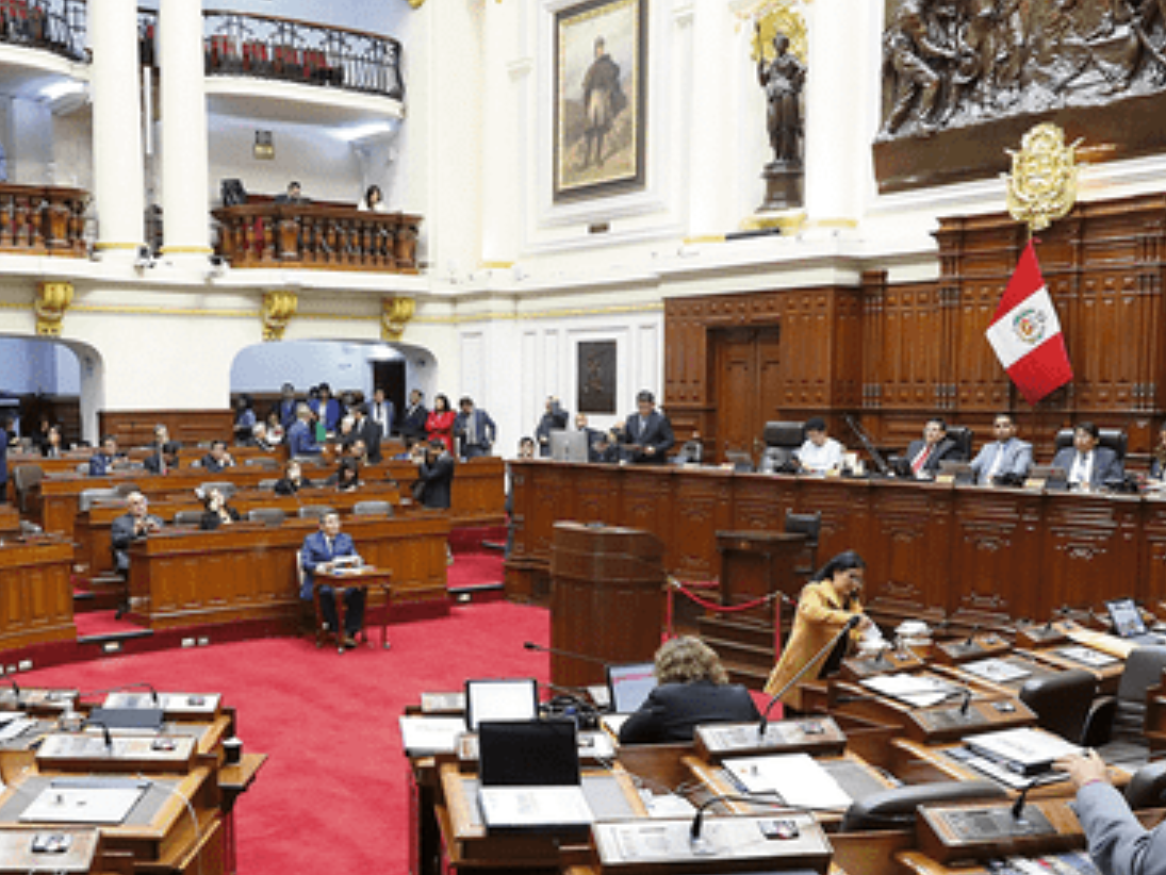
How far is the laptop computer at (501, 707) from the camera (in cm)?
439.1
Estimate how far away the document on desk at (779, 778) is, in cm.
367.8
